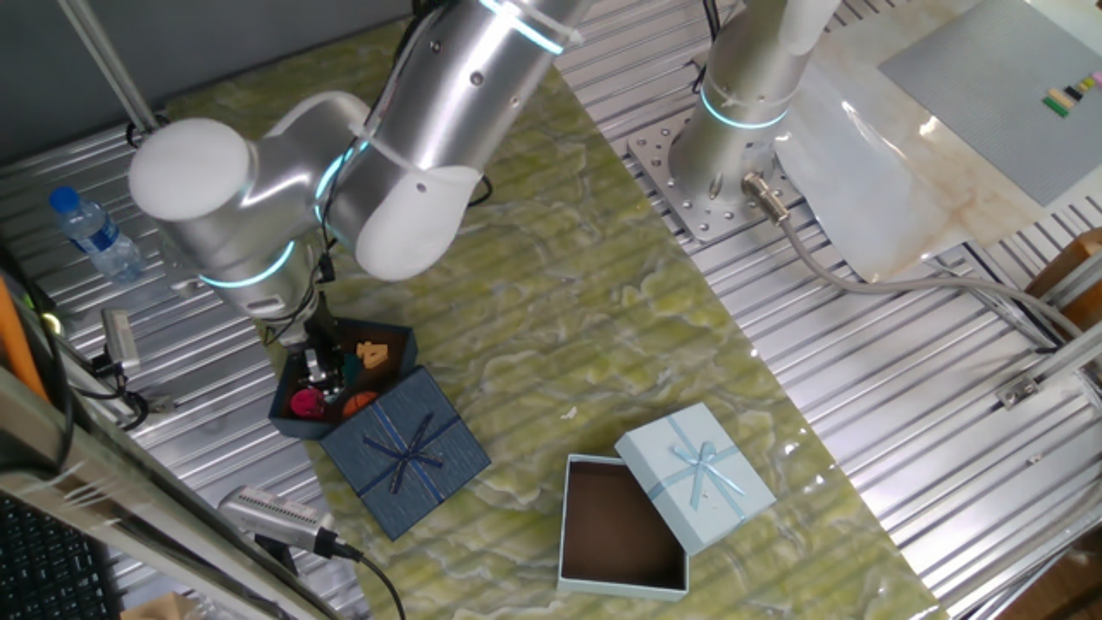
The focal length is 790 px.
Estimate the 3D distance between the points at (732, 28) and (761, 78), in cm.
7.2
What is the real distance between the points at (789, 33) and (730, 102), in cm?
14.1
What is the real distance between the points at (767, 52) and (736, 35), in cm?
4.7
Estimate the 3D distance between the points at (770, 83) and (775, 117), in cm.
8.0
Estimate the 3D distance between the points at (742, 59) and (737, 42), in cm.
2.2
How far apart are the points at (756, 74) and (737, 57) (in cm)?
3.2
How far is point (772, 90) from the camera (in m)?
1.019
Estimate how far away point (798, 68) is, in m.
1.001
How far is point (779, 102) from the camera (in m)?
1.047
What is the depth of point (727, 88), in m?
1.039
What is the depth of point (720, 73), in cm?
103.3
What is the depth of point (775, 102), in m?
1.043
